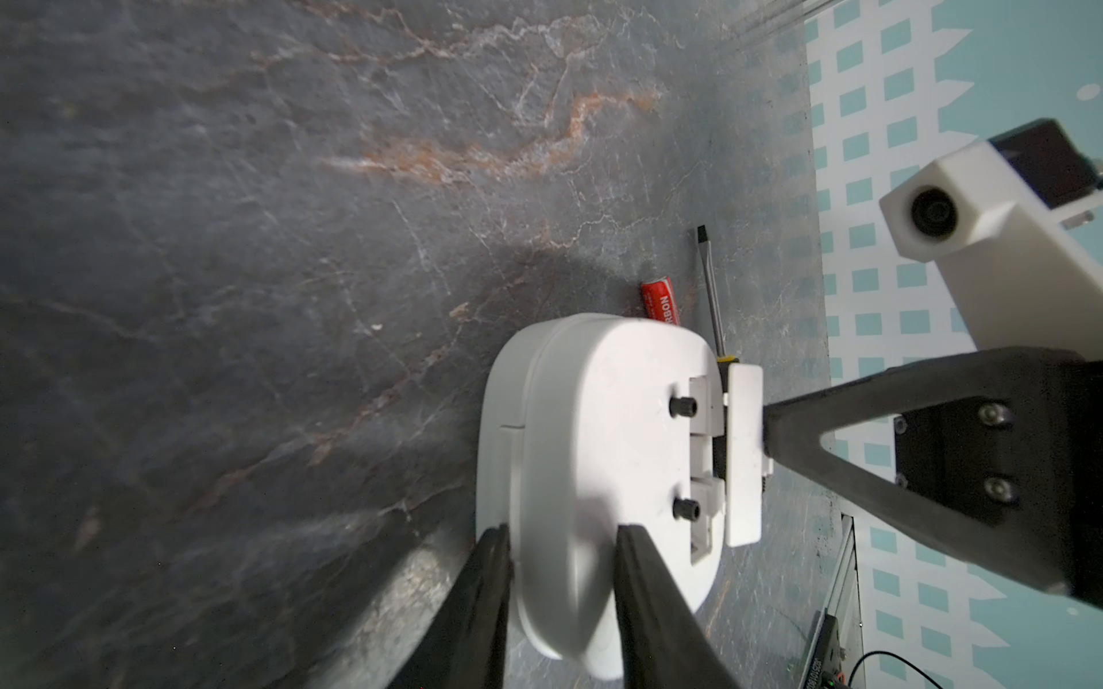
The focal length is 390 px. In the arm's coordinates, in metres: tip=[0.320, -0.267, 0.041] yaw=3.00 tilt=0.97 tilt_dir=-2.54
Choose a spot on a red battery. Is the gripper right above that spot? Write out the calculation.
Red battery: pixel (656, 290)
Spot straight below the gripper: (556, 552)
Gap right in the picture ≈ 0.087 m
Gap up in the picture ≈ 0.079 m
Picture right, in the arm's axes = (cos(yaw), sin(yaw)) = (cos(3.00), sin(3.00)) = (-0.990, 0.141)
Picture up, in the arm's axes = (-sin(yaw), cos(yaw)) = (-0.141, -0.990)
Move = gap right × picture right + gap up × picture up = 0.087 × (-0.990, 0.141) + 0.079 × (-0.141, -0.990) = (-0.097, -0.066) m
New position = tip + move = (0.320, -0.267) + (-0.097, -0.066) = (0.223, -0.333) m
Length of the move = √((-0.097)² + (-0.066)²) = 0.117 m
Lined up (within 0.02 m)? 0.117 ≥ 0.02, so no
